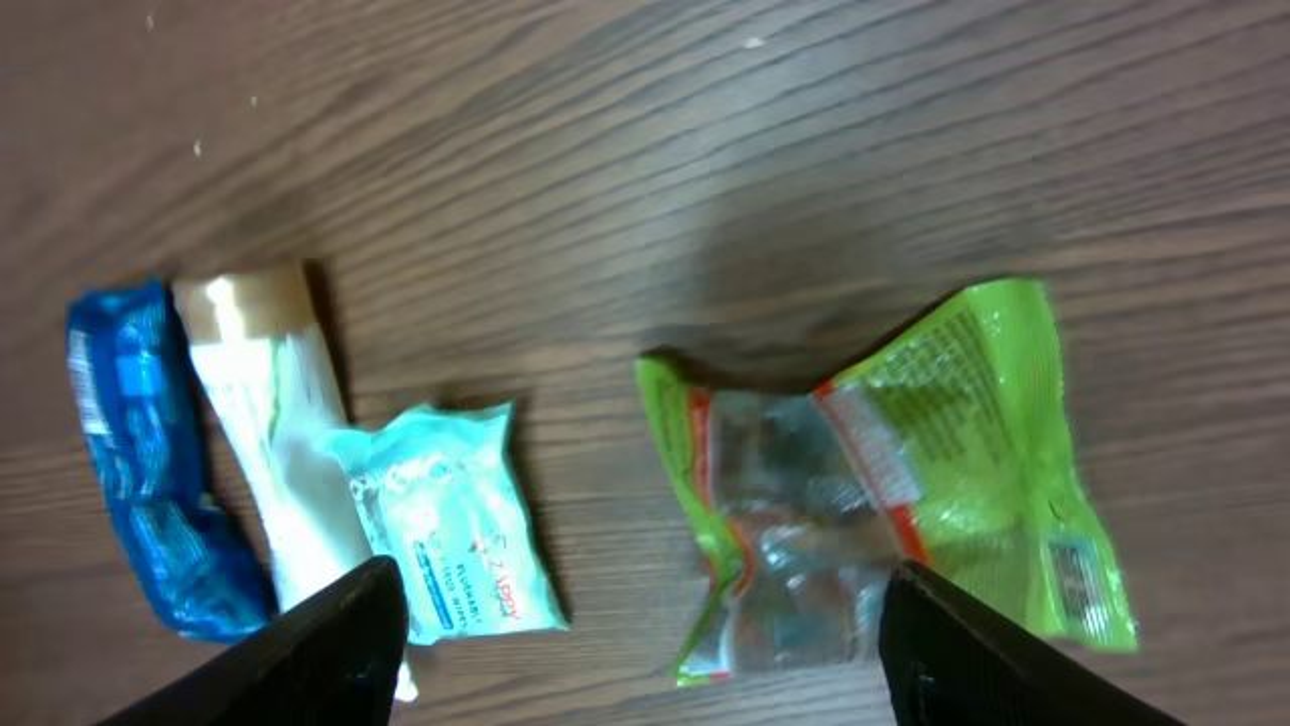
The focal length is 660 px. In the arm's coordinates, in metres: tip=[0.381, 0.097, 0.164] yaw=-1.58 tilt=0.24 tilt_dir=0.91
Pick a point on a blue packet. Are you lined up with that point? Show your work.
Blue packet: at (190, 555)
Spot straight below the gripper: (725, 325)
Gap right in the image ≈ -0.245 m
Gap up in the image ≈ -0.116 m
Image right, in the arm's axes = (cos(yaw), sin(yaw)) = (cos(-1.58), sin(-1.58)) = (-0.009, -1.000)
Image up, in the arm's axes = (-sin(yaw), cos(yaw)) = (1.000, -0.009)
Move = gap right × image right + gap up × image up = -0.245 × (-0.009, -1.000) + (-0.116) × (1.000, -0.009) = (-0.114, 0.246) m
New position = tip + move = (0.381, 0.097) + (-0.114, 0.246) = (0.267, 0.343) m
Distance to move = √((-0.114)² + 0.246²) = 0.271 m
Lined up (within 0.02 m)? 0.271 ≥ 0.02, so no
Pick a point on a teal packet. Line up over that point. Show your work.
Teal packet: at (428, 470)
Spot straight below the gripper: (725, 325)
Gap right in the image ≈ -0.112 m
Gap up in the image ≈ -0.056 m
Image right, in the arm's axes = (cos(yaw), sin(yaw)) = (cos(-1.58), sin(-1.58)) = (-0.009, -1.000)
Image up, in the arm's axes = (-sin(yaw), cos(yaw)) = (1.000, -0.009)
Move = gap right × image right + gap up × image up = -0.112 × (-0.009, -1.000) + (-0.056) × (1.000, -0.009) = (-0.055, 0.113) m
New position = tip + move = (0.381, 0.097) + (-0.055, 0.113) = (0.326, 0.210) m
Distance to move = √((-0.055)² + 0.113²) = 0.126 m
Already lined up (within 0.02 m)? 0.126 ≥ 0.02, so no
